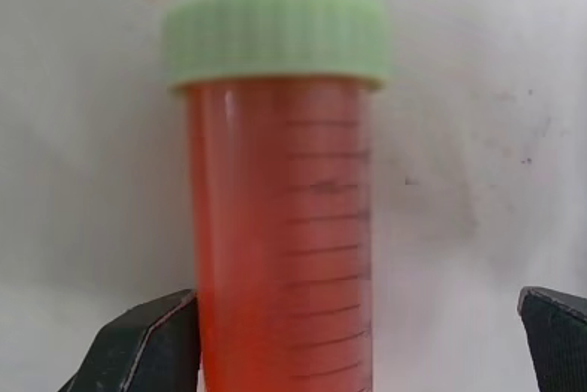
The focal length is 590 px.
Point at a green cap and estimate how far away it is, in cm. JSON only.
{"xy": [261, 29], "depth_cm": 7.8}
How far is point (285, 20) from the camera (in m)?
0.08
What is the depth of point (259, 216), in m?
0.08
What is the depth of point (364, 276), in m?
0.09
